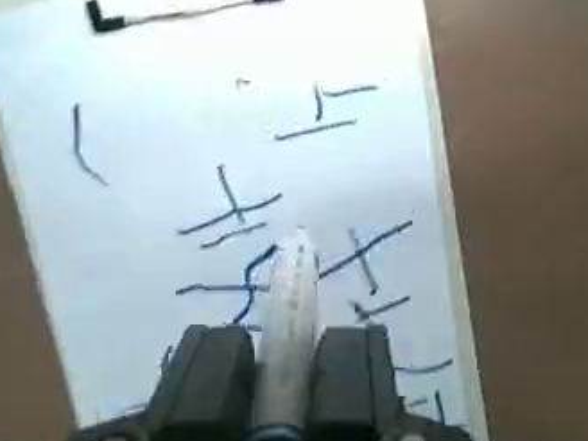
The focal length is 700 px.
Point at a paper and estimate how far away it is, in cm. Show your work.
Location: (169, 146)
Edge pixels: (32, 252), (446, 180)
Apparent size = √((446 - 32)² + (252 - 180)²) = 420 px
Real size ≈ 21.8 cm
Distance from the camera = focal length · real size / apparent size = 700 · 21.8 / 420 = 36.3 cm
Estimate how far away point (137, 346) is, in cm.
37.3
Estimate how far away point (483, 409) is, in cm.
37.7
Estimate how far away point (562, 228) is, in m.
0.355
